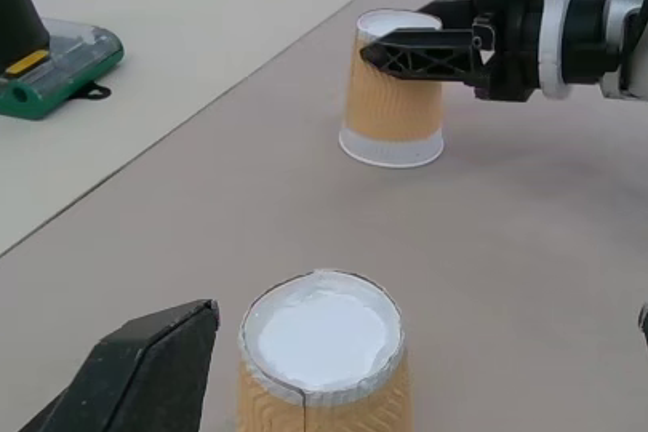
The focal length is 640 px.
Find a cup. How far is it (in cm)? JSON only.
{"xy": [325, 410], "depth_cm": 18.2}
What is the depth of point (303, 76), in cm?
51.3
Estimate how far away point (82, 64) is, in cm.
47.0
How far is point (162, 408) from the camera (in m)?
0.08
